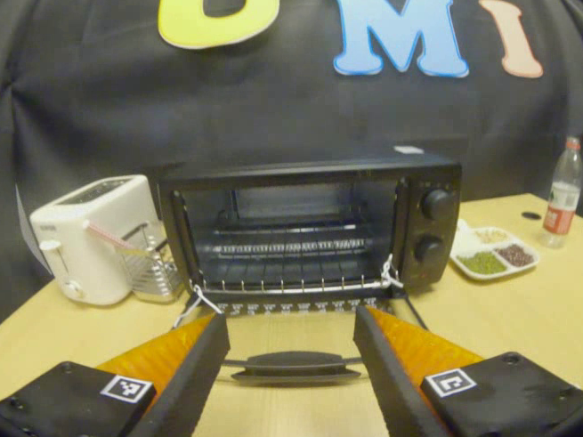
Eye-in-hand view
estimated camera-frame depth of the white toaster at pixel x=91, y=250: 0.327 m
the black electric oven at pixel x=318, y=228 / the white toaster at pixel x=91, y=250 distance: 0.352 m
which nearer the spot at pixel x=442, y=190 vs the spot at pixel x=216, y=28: the spot at pixel x=442, y=190
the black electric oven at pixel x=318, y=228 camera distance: 0.462 m
